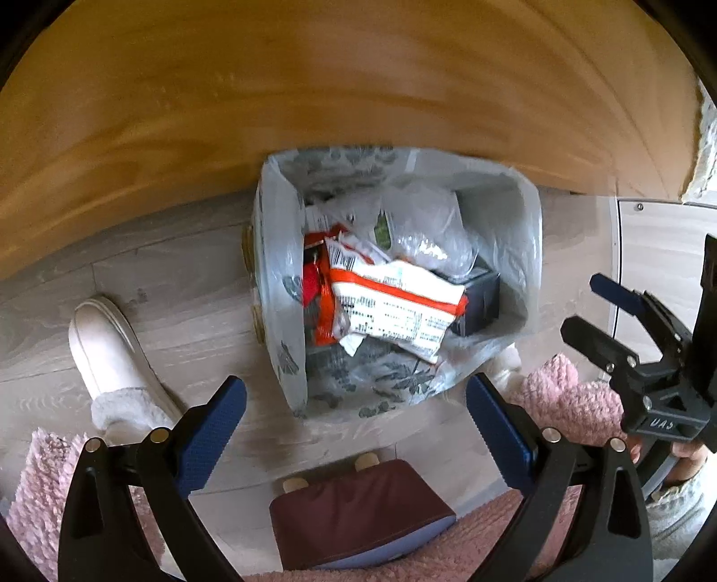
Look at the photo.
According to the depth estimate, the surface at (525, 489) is 2.2 inches from the camera.
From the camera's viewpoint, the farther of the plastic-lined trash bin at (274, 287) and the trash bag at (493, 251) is the trash bag.
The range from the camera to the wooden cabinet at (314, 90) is 3.3 inches.
